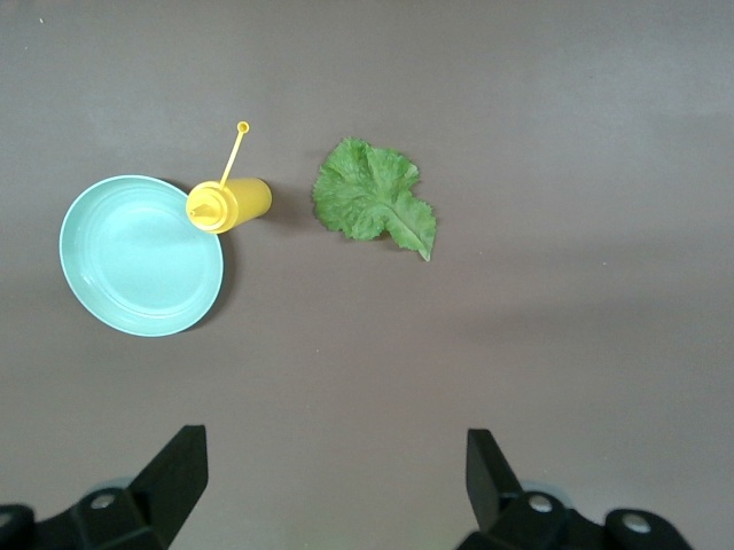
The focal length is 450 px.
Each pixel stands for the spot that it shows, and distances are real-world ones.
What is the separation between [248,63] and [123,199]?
22.1 centimetres

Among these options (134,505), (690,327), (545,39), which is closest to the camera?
(134,505)

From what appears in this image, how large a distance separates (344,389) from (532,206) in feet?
1.100

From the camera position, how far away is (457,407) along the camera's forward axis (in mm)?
599

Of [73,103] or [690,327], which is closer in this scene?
[73,103]

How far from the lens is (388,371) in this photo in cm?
58.9

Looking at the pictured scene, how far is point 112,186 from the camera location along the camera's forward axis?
52.1 cm

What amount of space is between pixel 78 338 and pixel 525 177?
0.611 metres

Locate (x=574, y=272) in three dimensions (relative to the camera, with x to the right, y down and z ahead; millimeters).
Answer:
(255, -6, 553)

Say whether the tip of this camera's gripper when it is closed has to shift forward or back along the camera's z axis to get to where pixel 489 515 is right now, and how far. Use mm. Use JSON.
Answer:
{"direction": "back", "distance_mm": 45}

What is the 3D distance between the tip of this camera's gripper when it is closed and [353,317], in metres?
0.409

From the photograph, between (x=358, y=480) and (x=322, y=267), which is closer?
(x=322, y=267)

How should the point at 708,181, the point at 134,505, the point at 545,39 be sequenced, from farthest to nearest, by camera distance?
the point at 708,181 > the point at 545,39 > the point at 134,505

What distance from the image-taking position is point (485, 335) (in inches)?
22.61

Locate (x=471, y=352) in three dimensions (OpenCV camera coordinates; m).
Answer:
(0.133, 0.099, 0.580)

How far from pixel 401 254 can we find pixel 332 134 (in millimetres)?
166

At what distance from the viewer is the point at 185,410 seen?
0.609 meters

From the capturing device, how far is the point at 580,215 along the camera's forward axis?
53.7 cm

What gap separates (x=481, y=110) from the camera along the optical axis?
511 mm

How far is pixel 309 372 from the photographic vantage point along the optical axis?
59.2 centimetres

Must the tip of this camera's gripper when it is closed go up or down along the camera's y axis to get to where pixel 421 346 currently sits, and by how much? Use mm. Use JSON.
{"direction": "down", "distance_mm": 31}

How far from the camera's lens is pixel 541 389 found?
1.938 ft

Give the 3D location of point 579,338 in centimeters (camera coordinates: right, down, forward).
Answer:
(27.2, 8.0, 57.3)

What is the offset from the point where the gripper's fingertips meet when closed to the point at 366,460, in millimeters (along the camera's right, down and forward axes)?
(6, 198, 458)

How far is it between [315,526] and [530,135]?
2.006ft

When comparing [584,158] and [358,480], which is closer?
[584,158]
